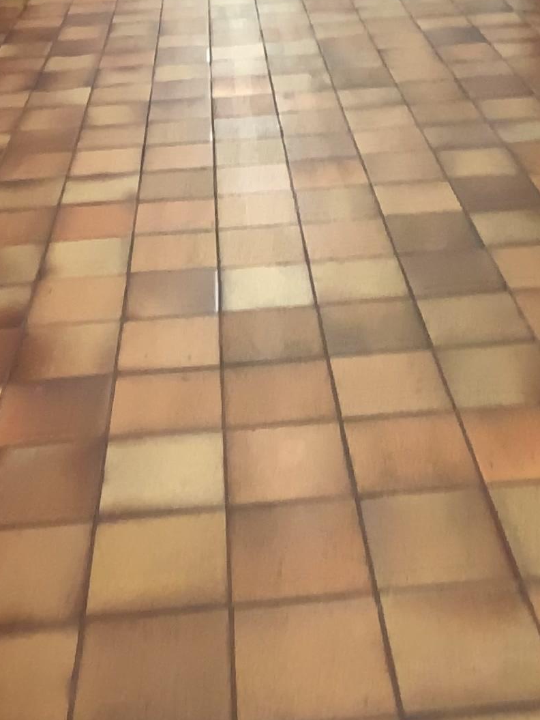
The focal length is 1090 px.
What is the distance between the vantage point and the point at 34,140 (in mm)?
3941

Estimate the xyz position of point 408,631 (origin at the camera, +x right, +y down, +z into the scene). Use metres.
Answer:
(0.22, 0.44, 1.83)

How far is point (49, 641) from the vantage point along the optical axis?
1855 millimetres

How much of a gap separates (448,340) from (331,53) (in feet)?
8.03

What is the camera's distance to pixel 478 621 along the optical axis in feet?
6.06

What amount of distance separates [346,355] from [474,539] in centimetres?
68

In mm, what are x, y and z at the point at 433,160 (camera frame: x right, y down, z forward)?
(547, -665, 3599)

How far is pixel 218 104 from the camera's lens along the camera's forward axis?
4183 mm

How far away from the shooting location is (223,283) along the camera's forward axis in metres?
2.90

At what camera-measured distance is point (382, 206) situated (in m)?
3.29

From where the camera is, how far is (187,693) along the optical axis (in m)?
1.75

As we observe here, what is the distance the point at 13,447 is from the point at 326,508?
0.68m

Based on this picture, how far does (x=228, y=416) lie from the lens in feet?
7.83

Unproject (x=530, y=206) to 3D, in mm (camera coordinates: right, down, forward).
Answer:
(786, -461, 3254)

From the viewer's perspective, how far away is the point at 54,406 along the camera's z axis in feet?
8.05
